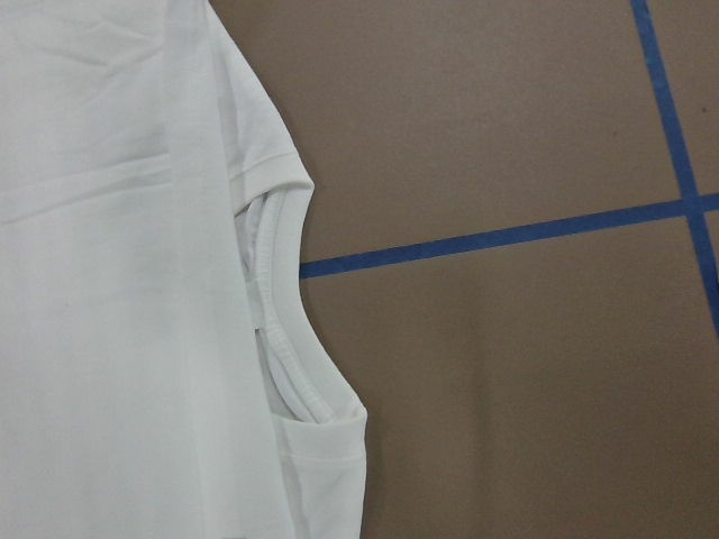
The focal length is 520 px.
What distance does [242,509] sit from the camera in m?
0.300

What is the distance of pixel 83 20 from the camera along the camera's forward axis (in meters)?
0.369

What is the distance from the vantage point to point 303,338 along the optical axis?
31.6 centimetres

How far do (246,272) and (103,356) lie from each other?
105 mm

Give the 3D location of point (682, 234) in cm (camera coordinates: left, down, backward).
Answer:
(-18.9, -2.0, -30.4)

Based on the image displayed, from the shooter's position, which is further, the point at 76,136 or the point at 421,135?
the point at 76,136

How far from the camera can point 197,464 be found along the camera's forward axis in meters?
0.307

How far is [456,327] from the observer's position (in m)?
0.309

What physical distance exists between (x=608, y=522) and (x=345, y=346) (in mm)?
175

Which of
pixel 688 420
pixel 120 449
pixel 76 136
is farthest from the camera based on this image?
pixel 76 136

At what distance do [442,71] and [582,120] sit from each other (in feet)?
0.305

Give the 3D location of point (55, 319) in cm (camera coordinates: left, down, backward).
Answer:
(19.7, 3.3, -33.4)

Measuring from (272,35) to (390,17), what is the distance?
8.0 cm

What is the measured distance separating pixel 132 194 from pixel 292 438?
0.624 feet

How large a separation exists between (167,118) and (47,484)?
24.4cm

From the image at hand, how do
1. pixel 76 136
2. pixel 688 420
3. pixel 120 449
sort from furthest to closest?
pixel 76 136, pixel 120 449, pixel 688 420

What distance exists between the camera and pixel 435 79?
33.5 centimetres

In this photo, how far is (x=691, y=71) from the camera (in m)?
0.319

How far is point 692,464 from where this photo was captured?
285mm

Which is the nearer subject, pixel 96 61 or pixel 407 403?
pixel 407 403

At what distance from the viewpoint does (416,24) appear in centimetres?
34.2

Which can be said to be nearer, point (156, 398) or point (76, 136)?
point (156, 398)

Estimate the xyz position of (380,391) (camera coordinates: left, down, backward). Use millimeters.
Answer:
(-11, 73, -308)
